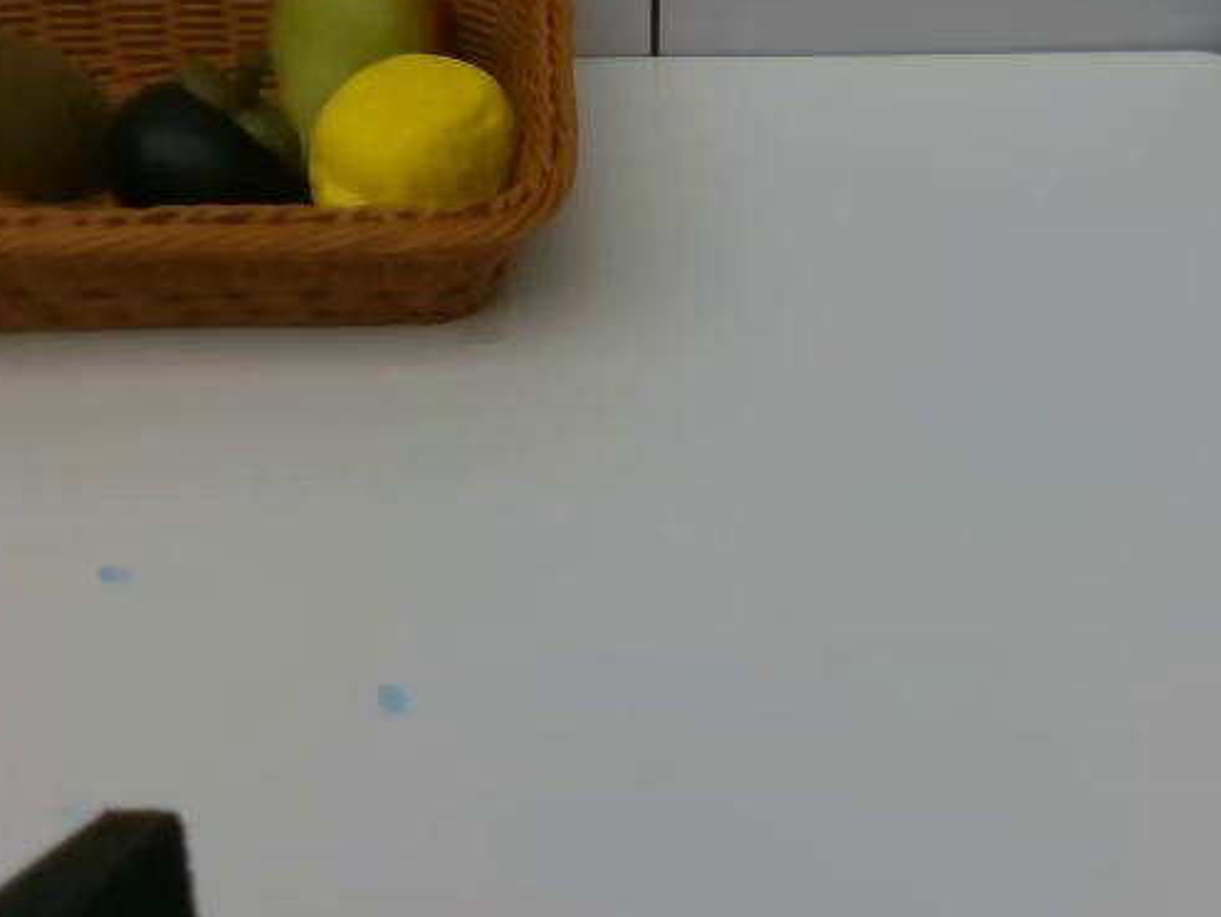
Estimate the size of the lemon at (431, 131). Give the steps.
Actual size ≈ 6.7 cm
Edges: (317, 131), (515, 131)
Apparent size = 515 − 317 = 198 px
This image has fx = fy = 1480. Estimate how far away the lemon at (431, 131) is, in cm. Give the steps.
Distance from the camera = focal length × actual size / apparent size = 1480 × 6.7 / 198 = 50.1 cm
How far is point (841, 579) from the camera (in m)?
0.47
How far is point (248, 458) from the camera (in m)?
0.50
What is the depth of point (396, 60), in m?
0.52
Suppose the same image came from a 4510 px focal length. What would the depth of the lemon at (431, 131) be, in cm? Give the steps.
Distance from the camera = focal length × actual size / apparent size = 4510 × 6.7 / 198 = 152.6 cm
